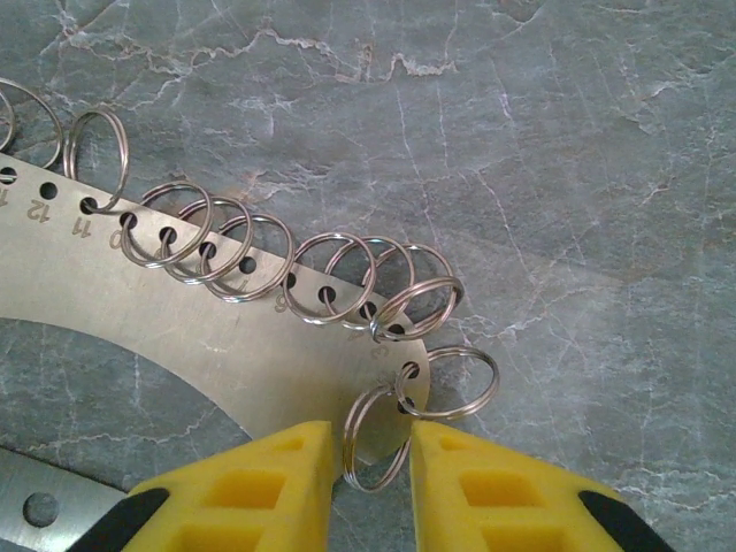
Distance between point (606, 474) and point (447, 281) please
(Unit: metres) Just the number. 0.062
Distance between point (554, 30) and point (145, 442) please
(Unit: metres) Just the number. 0.144
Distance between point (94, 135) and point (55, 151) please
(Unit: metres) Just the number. 0.010
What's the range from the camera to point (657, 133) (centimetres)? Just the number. 11.4
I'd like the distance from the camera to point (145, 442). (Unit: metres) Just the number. 0.106
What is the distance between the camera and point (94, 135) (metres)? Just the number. 0.109
